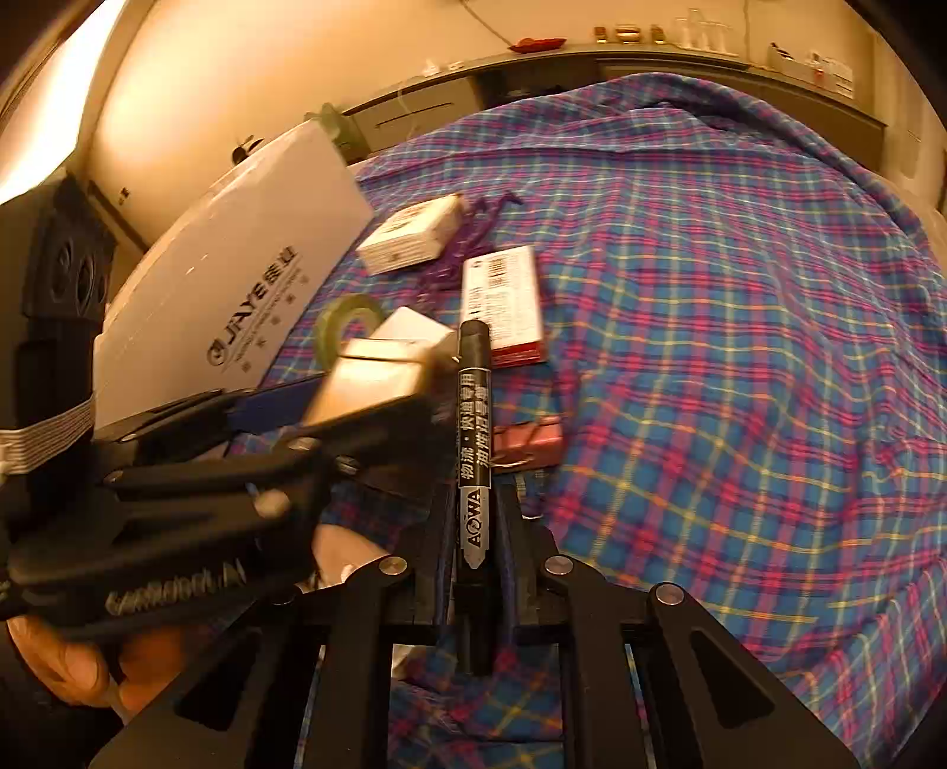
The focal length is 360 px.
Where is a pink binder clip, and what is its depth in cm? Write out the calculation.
Location: (527, 441)
Endpoints: (524, 423), (530, 470)
Span in pixels = √((530 − 524)² + (470 − 423)²) = 47 px
Real span ≈ 1.8 cm
Depth = focal length × real span / span in pixels = 360 × 1.8 / 47 = 13.8 cm
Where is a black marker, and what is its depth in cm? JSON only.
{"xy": [474, 438], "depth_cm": 11.2}
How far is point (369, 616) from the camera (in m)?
0.06
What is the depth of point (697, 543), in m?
0.10
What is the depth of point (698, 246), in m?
0.16
